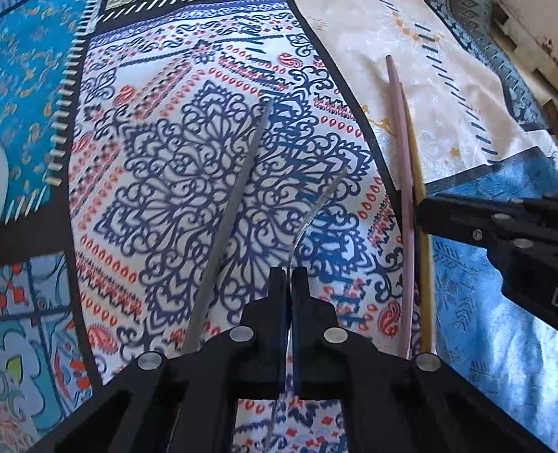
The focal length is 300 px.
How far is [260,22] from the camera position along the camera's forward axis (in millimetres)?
180

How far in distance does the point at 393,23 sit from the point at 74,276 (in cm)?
28.3

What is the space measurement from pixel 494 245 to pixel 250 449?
134 millimetres

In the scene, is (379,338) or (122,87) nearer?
(379,338)

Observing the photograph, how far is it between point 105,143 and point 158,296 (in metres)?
0.090

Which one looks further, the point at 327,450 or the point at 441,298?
the point at 441,298

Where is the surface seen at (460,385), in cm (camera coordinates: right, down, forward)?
(4.4, 4.1, 5.6)

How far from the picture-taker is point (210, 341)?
0.260ft

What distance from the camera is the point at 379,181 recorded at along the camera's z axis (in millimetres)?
149

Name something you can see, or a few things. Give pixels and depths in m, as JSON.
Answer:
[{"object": "fork", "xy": [322, 199], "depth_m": 0.143}, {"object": "knife", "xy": [299, 235], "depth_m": 0.138}]

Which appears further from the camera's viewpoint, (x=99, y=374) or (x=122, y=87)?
(x=122, y=87)

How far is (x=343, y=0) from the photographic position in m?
0.197

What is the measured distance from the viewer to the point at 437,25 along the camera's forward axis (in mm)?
211

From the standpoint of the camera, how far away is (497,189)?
0.522 feet

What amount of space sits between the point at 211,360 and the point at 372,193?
0.370ft

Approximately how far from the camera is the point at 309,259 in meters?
0.136

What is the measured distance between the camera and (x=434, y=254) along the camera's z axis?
143mm

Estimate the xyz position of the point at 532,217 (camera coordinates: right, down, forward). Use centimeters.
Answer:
(11.4, -0.1, 9.7)
